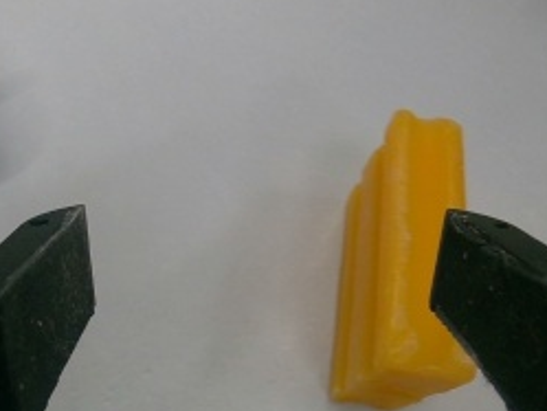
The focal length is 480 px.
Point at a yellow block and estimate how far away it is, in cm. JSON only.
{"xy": [403, 361], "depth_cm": 14.5}
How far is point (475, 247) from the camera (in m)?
0.09
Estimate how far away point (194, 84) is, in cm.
28.4
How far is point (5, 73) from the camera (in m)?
0.28
